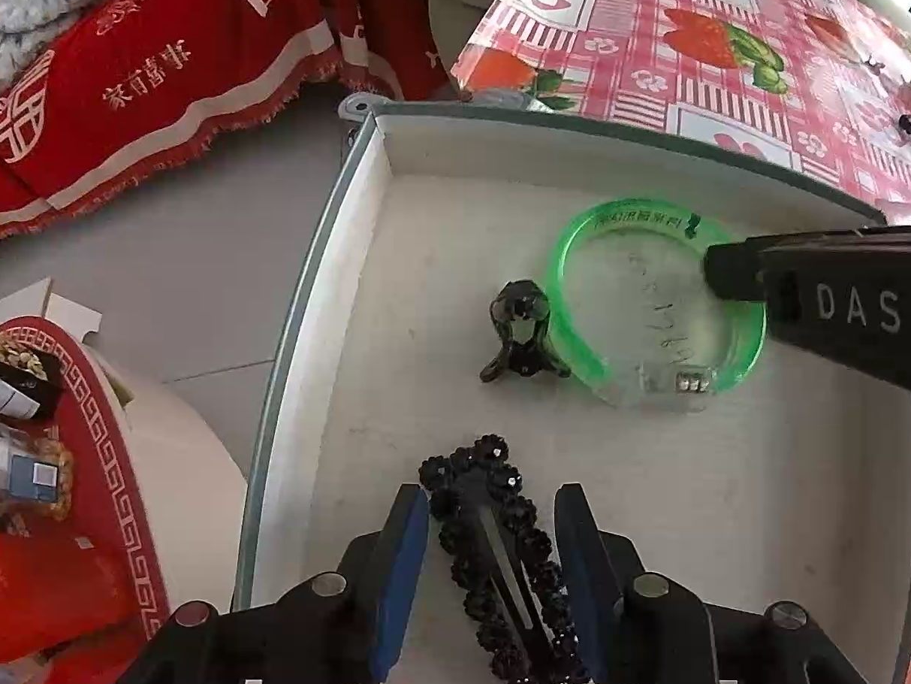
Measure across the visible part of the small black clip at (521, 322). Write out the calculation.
Actual size ≈ 2.9 cm
Endpoints: (519, 281), (525, 376)
Size in pixels = sqrt((525 - 519)^2 + (376 - 281)^2) = 95 px
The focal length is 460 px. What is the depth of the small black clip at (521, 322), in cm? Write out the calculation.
Distance from the camera = focal length * actual size / size in pixels = 460 * 2.9 / 95 = 14.0 cm
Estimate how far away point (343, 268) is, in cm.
14.1
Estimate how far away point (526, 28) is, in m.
0.205
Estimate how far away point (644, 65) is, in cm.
19.9
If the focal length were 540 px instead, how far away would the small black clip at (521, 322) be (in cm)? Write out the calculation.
Distance from the camera = focal length * actual size / size in pixels = 540 * 2.9 / 95 = 16.5 cm
